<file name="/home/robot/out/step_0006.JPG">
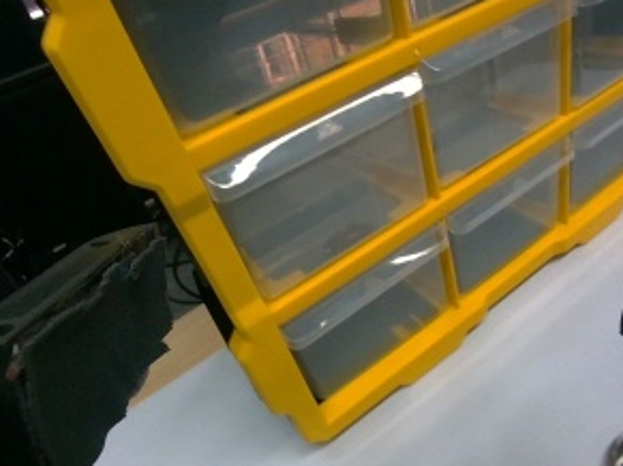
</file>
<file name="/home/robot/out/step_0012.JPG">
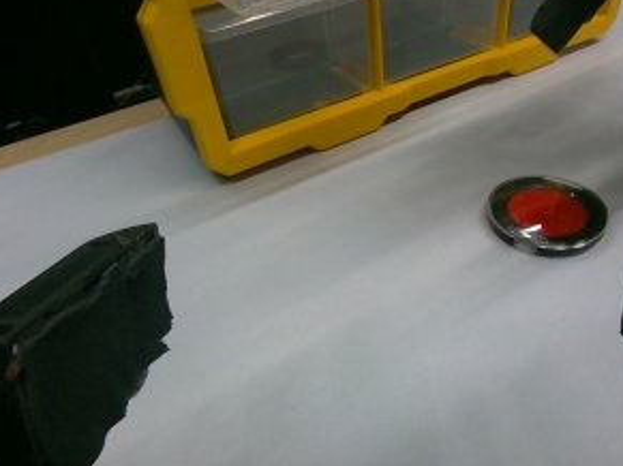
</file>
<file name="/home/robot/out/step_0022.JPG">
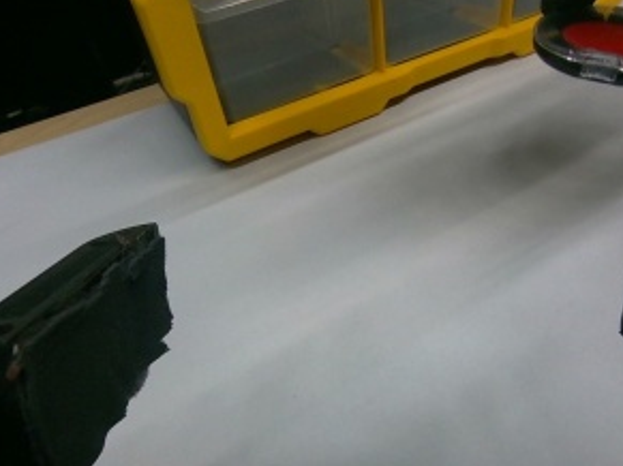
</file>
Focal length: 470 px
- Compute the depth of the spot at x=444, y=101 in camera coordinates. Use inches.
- Depth: 13.2 inches.
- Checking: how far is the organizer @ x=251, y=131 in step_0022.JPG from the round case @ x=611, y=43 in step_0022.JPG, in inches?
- That's roughly 7.8 inches.
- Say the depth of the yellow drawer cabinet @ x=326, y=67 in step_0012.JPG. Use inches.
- Depth: 12.2 inches.
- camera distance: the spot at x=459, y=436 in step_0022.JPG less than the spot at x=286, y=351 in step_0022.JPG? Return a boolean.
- True
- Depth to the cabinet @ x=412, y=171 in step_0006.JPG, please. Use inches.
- It's roughly 10.2 inches from the lens.
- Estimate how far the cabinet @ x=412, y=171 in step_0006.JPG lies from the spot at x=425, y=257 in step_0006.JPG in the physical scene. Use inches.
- Around 2.1 inches.
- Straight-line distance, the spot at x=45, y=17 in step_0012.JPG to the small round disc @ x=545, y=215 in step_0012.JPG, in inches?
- ~70.2 inches
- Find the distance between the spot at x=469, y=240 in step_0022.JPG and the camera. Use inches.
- Depth: 9.0 inches.
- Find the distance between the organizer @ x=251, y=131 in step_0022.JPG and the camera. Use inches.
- Looks like 11.6 inches.
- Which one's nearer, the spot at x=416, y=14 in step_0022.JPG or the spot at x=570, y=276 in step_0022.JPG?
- The spot at x=570, y=276 in step_0022.JPG, by the look of it.
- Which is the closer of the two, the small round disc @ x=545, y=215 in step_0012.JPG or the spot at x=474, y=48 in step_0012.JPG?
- It's the small round disc @ x=545, y=215 in step_0012.JPG.
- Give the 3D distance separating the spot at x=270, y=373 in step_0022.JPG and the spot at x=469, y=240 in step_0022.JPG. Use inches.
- Around 4.6 inches.
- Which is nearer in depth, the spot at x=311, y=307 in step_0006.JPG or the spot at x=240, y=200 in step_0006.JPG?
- The spot at x=240, y=200 in step_0006.JPG is the nearer one.
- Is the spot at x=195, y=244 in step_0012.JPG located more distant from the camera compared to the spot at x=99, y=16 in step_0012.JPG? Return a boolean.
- False
